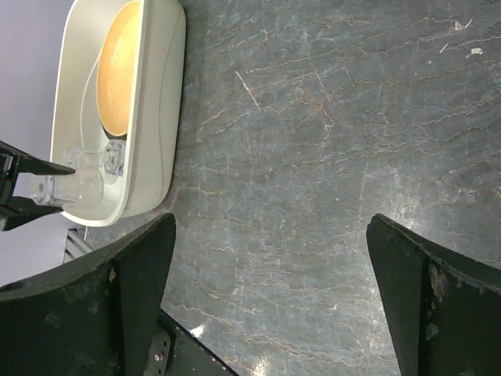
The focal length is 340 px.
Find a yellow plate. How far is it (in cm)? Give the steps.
Pixel: (116, 66)
Endpoints: (109, 133), (122, 7)
Size in the image = √((122 - 109)² + (133 - 7)²) = 127 px
Real size ≈ 19.5 cm
Depth = focal length × real size / size in the image = 340 × 19.5 / 127 = 52.2 cm
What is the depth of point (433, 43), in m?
0.262
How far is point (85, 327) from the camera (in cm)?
7.9
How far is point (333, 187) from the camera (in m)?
0.310
